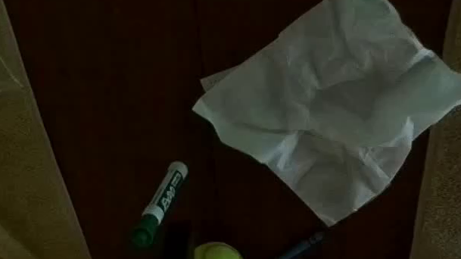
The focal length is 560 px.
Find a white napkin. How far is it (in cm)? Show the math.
Location: (323, 107)
Edges: (264, 164), (402, 23)
Size in pixels = √((402 − 264)² + (164 − 23)²) = 197 px
True size ≈ 16.9 cm
Depth = focal length × true size / size in pixels = 560 × 16.9 / 197 = 48.0 cm
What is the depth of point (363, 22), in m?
0.422
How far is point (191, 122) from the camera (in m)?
0.523
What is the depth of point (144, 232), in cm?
50.0
